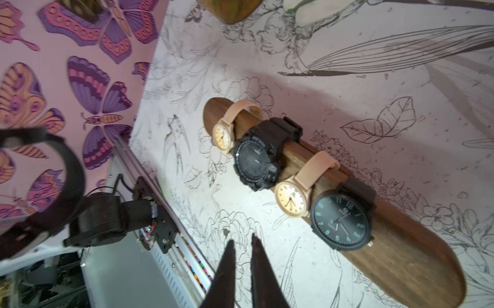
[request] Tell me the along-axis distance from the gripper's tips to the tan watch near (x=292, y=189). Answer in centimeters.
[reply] roughly 5.7 centimeters
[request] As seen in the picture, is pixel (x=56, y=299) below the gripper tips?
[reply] yes
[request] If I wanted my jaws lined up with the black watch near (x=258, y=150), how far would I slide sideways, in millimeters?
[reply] right by 13 millimeters
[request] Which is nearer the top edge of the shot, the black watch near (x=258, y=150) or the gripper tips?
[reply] the black watch near (x=258, y=150)
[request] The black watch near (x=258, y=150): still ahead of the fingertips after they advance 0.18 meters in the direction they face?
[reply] no
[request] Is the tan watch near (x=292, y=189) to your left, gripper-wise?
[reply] no
